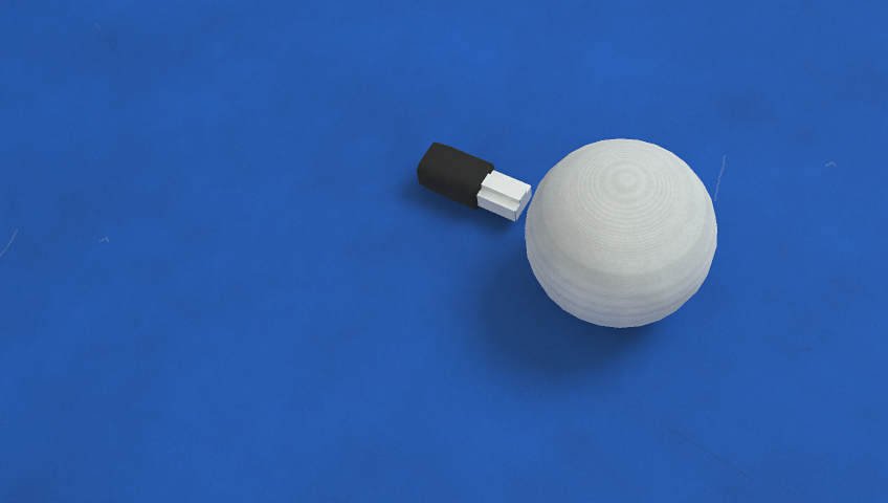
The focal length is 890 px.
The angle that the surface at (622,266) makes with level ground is 50°.
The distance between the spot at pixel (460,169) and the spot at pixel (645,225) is 83 mm.
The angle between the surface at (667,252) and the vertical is 40°.
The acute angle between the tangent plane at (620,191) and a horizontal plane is 9°.
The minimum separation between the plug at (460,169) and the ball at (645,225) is 13 mm.
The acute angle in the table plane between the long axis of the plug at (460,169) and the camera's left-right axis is 30°.
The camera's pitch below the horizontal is 59°.
